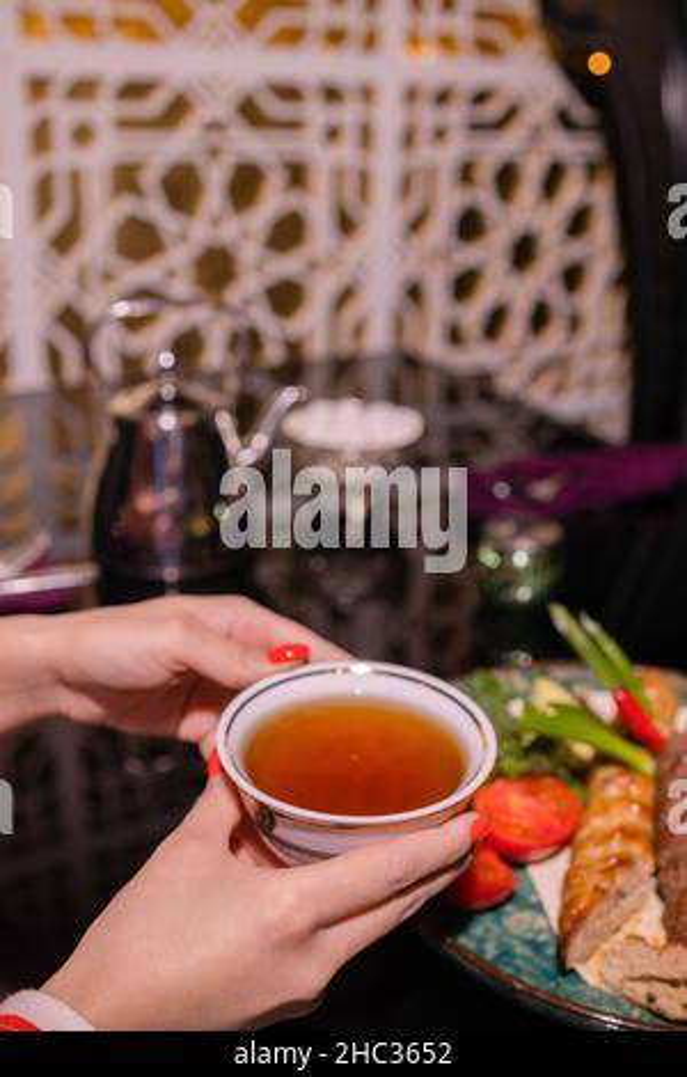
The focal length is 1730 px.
> How long is it, the teapot lid at (163, 395)? Use metres. Digits only.
0.07
> Length of the metal teapot at (168, 461)? Use metres. Digits only.
0.21
> Please report the distance between the lens and the teapot lid at (163, 395). Use metres. Digits only.
1.27
> distance camera the metal teapot at (168, 461)
Use metres. Digits only.
1.26
